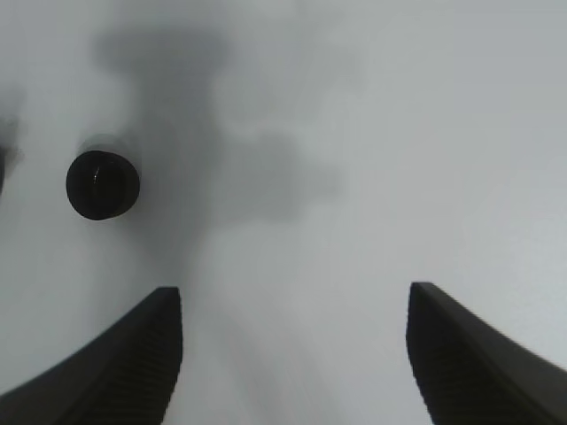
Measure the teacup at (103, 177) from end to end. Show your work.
True size ≈ 5.0 cm
Edge pixels: (103, 151), (103, 220)
Size in the image = 220 − 151 = 69 px
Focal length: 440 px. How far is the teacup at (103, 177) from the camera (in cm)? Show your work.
Distance from the camera = focal length × true size ÷ size in the image = 440 × 5.0 ÷ 69 = 31.9 cm
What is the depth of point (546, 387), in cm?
7.0
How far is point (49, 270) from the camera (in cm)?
36.7
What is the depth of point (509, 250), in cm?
30.1
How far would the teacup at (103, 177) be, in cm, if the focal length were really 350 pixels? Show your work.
Distance from the camera = focal length × true size ÷ size in the image = 350 × 5.0 ÷ 69 = 25.4 cm
